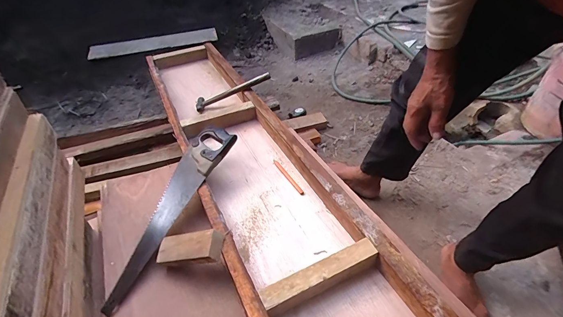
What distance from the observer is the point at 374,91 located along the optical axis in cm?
144.6

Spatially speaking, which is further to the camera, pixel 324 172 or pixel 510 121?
pixel 510 121

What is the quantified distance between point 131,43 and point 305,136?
4.403 ft

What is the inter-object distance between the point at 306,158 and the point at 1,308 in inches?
24.68

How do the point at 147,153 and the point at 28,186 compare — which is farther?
the point at 147,153

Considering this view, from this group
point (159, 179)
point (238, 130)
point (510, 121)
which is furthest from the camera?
point (510, 121)

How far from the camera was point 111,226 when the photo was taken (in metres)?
0.704

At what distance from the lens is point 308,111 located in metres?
1.333

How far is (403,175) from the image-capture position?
893 millimetres

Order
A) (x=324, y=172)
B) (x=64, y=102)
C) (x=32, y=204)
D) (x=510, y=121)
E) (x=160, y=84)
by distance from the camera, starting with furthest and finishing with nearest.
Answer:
(x=64, y=102) > (x=510, y=121) > (x=160, y=84) > (x=324, y=172) > (x=32, y=204)

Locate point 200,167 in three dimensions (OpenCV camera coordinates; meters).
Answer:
(-0.206, 0.021, 0.744)

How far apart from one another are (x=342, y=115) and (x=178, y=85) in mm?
710

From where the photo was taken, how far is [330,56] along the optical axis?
1.742 metres

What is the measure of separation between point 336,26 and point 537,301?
1.550 meters

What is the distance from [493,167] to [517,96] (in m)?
0.484

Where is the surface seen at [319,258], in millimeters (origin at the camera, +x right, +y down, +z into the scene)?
(80, 211, 639)

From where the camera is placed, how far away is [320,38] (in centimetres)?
171.6

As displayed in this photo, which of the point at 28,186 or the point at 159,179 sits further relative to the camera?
the point at 159,179

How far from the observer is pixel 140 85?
1.594 meters

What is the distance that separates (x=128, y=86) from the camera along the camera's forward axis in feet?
5.334

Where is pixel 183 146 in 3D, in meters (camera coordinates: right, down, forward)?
(-0.277, -0.035, 0.824)

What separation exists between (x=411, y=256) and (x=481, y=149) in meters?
0.707

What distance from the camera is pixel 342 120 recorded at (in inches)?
51.33
